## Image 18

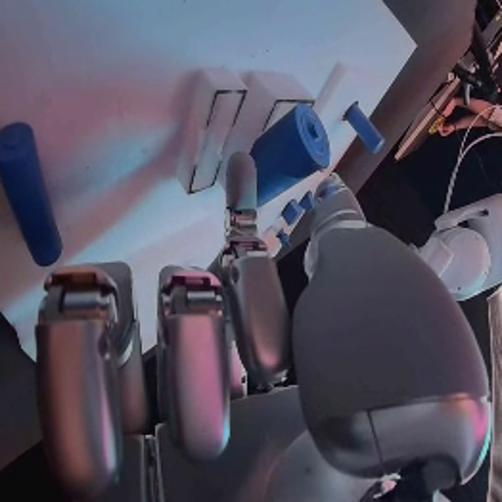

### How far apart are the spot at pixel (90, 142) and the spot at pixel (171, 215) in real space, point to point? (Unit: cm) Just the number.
7.9

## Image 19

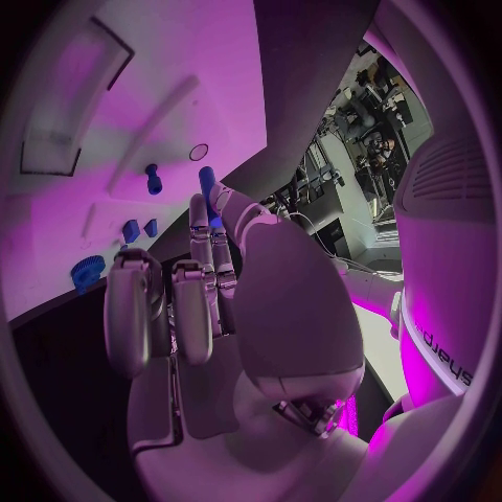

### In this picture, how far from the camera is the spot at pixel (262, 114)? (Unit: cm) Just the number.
13.7

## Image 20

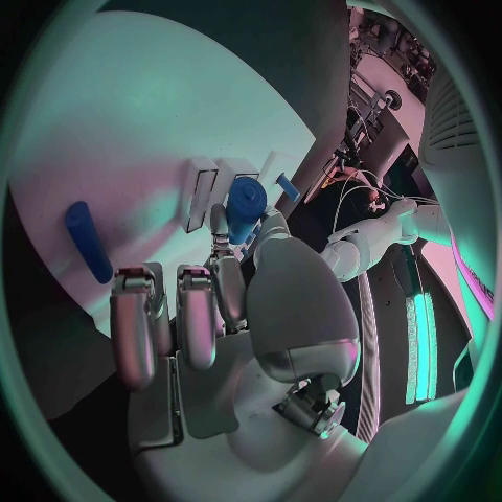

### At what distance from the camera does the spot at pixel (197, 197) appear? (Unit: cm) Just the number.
10.3

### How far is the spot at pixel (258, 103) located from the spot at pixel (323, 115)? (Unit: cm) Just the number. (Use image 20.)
20.0

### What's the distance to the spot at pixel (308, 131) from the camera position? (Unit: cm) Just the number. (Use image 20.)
19.9

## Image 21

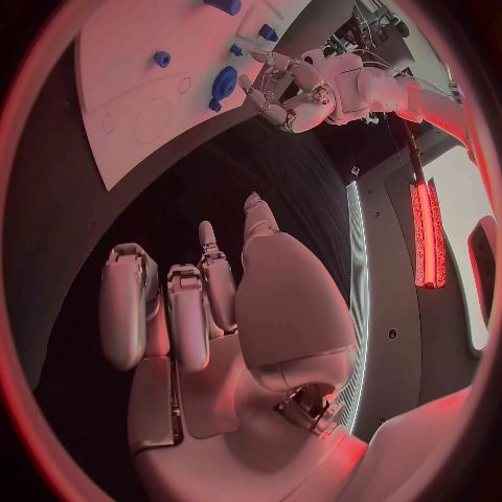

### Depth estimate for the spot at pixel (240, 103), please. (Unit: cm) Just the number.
33.1

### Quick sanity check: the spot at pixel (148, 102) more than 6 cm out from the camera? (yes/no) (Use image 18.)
Yes.

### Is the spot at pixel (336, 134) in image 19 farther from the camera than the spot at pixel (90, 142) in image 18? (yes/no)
Yes.

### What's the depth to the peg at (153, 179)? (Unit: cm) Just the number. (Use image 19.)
10.0

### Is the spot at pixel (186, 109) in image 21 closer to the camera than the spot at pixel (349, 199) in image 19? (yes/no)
Yes.

